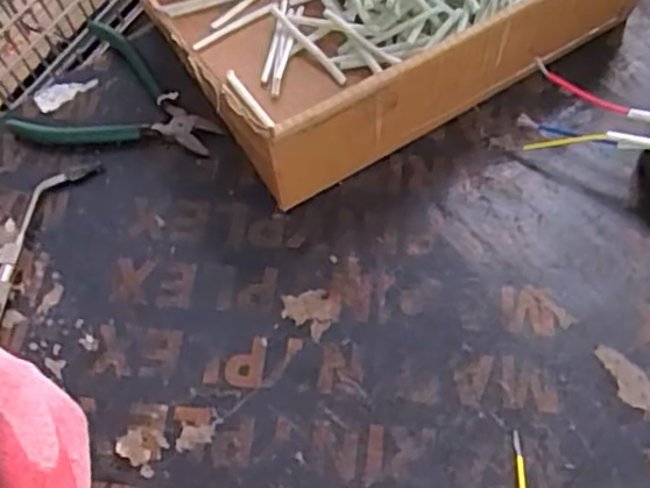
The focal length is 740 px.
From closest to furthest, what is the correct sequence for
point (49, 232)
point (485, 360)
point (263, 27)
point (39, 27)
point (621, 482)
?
1. point (621, 482)
2. point (485, 360)
3. point (49, 232)
4. point (263, 27)
5. point (39, 27)

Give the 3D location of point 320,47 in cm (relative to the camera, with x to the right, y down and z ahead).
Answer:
(-0.3, -14.8, 54.9)

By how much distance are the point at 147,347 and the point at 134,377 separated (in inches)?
0.78

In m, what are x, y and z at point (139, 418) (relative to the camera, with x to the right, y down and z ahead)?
(-0.110, 0.103, 0.450)

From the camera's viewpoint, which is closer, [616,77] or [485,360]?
[485,360]

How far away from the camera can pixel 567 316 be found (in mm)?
458

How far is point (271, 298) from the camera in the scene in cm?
47.5

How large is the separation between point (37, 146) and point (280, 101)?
0.592 ft

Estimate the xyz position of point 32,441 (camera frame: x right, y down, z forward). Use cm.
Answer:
(-7.1, 4.8, 18.6)

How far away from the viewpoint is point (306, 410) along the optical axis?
17.42 inches

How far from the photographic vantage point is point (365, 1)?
551mm

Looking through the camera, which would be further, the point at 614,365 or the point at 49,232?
the point at 49,232

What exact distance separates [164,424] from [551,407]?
227 millimetres

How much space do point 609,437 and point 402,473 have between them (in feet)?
0.391

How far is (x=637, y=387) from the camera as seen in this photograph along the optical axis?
0.435m

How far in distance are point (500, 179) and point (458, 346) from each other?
0.400ft

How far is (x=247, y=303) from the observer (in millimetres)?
476

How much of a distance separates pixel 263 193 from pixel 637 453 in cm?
27.8

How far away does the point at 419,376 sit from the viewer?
1.473ft

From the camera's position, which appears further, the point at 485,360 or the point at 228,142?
the point at 228,142

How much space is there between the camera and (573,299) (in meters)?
0.462

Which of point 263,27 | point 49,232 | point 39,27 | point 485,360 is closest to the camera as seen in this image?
point 485,360

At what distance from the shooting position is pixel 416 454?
0.430 meters
